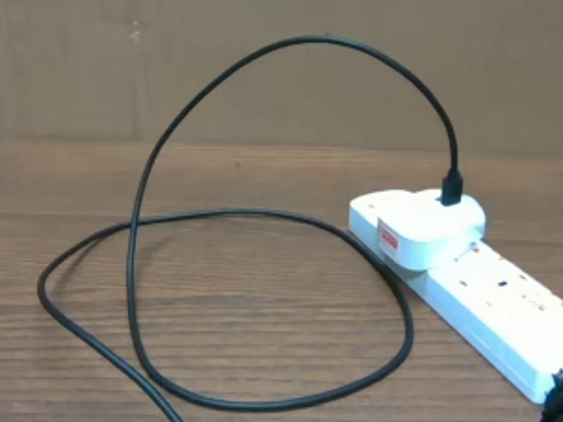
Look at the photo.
The camera is separated from point (352, 164) by 592mm.
Point (476, 32) lies at roughly 568mm from the camera.
In this image, the depth of point (398, 231) is roughly 392mm.
